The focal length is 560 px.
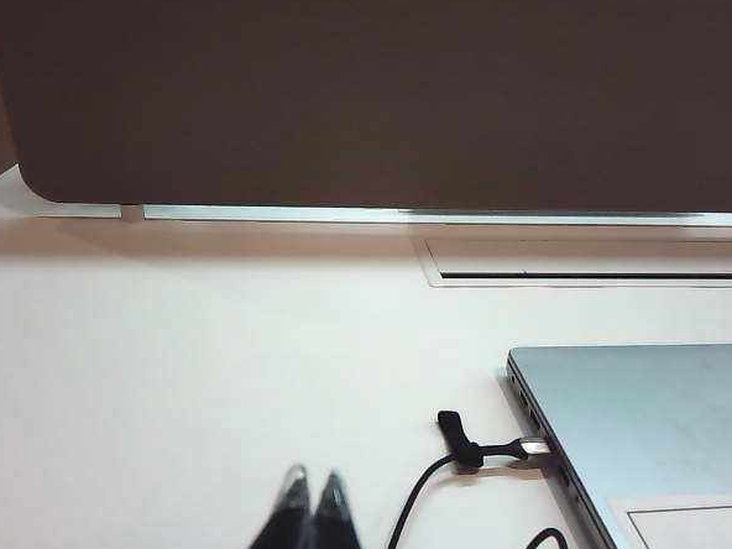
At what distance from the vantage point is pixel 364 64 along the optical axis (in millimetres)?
548

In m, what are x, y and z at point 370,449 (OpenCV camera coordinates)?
(0.003, 0.103, 0.330)

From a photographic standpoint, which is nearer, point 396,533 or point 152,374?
point 396,533

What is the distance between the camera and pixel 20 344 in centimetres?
40.7

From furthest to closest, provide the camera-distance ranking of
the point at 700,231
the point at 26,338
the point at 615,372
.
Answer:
the point at 700,231, the point at 26,338, the point at 615,372

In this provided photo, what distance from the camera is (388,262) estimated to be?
557 millimetres

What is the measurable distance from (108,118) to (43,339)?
24.7 cm

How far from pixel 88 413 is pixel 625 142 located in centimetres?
57.4

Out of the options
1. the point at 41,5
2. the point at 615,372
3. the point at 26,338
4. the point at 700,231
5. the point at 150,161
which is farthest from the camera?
the point at 700,231

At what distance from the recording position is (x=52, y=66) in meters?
0.526

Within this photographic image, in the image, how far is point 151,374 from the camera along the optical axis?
0.383 m

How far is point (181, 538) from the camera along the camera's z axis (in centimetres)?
27.2

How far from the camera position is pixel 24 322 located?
0.433m

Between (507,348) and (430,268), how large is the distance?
0.461ft

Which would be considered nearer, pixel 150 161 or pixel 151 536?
pixel 151 536

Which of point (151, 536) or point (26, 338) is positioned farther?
point (26, 338)

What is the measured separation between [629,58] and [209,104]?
423 millimetres

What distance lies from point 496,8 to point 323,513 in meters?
0.468

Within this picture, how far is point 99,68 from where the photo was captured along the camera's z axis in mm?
531

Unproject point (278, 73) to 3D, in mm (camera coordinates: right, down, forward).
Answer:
(-85, -195, 546)

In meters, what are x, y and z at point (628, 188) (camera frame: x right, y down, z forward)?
(0.302, -0.099, 0.646)

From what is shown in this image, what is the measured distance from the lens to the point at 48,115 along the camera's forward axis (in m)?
0.550

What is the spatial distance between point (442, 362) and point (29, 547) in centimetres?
26.6
